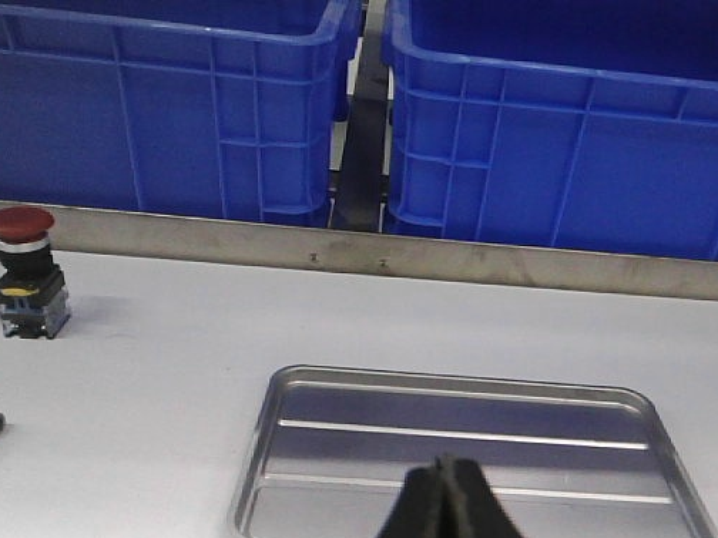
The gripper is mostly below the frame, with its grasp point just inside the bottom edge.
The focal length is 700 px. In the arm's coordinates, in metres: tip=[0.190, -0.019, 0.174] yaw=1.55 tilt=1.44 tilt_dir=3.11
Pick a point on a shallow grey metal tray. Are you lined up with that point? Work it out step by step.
Shallow grey metal tray: pixel (580, 461)
Going straight down, the gripper lands: below the image
Offset right in the image: about 0.092 m
Offset up in the image: about 0.228 m
Image right, in the arm's axes = (cos(yaw), sin(yaw)) = (cos(1.55), sin(1.55)) = (0.021, 1.000)
Image up, in the arm's axes = (-sin(yaw), cos(yaw)) = (-1.000, 0.021)
Move = offset right * image right + offset up * image up = 0.092 * (0.021, 1.000) + 0.228 * (-1.000, 0.021) = (-0.226, 0.097) m
New position = tip + move = (0.190, -0.019) + (-0.226, 0.097) = (-0.036, 0.078) m
Distance to move = sqrt((-0.226)^2 + 0.097^2) = 0.246 m
Lined up (within 0.02 m)? 0.246 >= 0.02, so no
